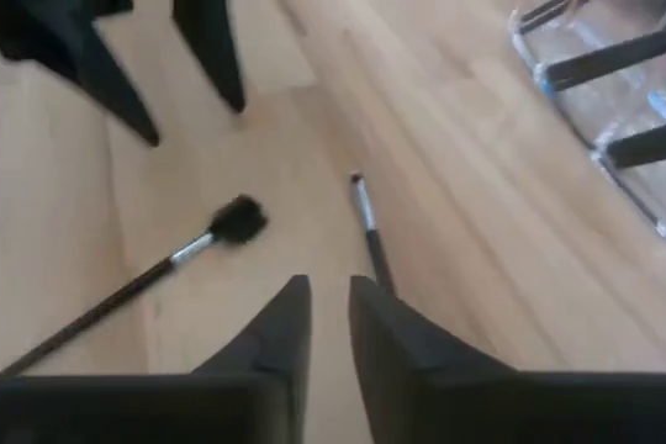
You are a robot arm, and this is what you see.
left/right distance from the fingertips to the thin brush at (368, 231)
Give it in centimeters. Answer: Right 2.5 centimetres.
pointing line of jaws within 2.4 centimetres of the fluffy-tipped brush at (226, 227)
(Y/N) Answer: N.
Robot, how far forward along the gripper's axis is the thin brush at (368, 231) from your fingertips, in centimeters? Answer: 8.6 centimetres.
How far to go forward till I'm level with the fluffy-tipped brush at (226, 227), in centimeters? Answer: 8.7 centimetres.
